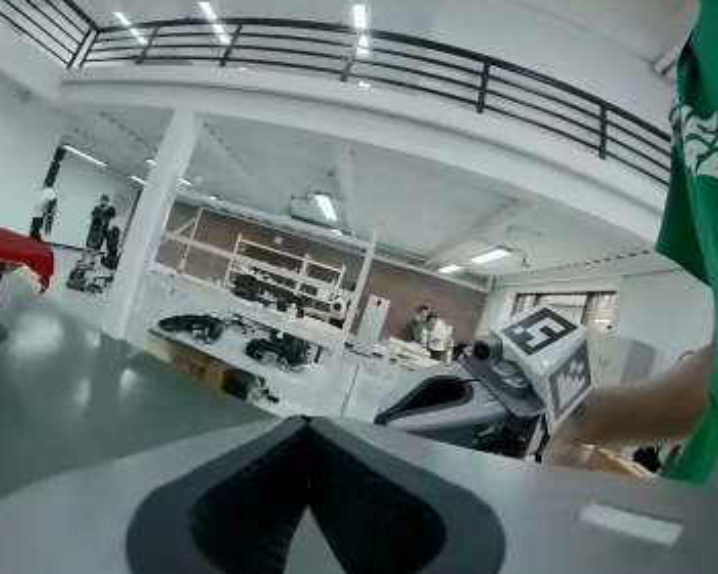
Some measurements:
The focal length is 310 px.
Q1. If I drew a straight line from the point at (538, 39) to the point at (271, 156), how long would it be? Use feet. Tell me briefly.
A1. Close to 11.5 feet.

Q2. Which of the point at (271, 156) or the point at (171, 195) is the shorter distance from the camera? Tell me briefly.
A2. Going with the point at (171, 195).

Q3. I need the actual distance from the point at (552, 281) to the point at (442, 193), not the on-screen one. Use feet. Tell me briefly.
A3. About 10.4 feet, straight-line.

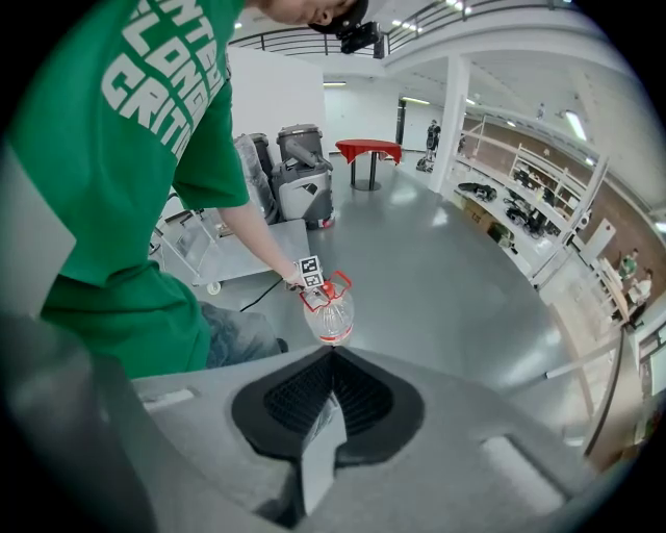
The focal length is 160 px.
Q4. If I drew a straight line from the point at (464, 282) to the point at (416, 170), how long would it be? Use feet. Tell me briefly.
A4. Close to 14.4 feet.

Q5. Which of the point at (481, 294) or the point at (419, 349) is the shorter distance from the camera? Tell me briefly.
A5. Going with the point at (419, 349).

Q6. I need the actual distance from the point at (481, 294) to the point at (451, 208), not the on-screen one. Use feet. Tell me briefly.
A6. About 5.2 feet, straight-line.

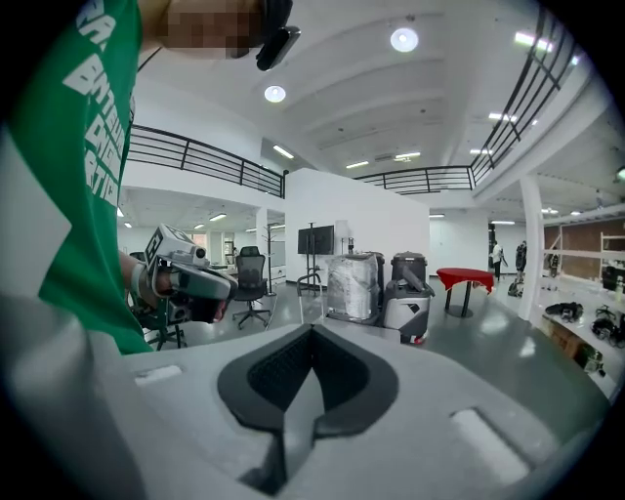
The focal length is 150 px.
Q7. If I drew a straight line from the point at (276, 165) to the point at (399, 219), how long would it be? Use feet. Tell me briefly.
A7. Close to 18.1 feet.

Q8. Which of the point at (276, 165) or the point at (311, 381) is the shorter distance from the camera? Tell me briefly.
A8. Going with the point at (311, 381).

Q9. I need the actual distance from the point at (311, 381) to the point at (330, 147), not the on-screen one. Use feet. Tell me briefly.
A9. About 26.1 feet, straight-line.

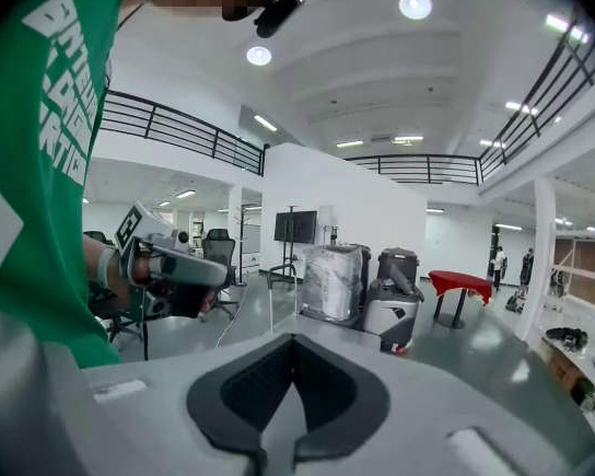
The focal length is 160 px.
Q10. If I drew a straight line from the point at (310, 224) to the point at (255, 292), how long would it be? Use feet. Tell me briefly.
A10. Close to 5.6 feet.

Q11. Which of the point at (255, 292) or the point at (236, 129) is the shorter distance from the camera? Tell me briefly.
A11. Going with the point at (255, 292).

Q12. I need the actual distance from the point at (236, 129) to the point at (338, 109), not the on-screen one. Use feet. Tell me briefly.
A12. About 12.9 feet, straight-line.

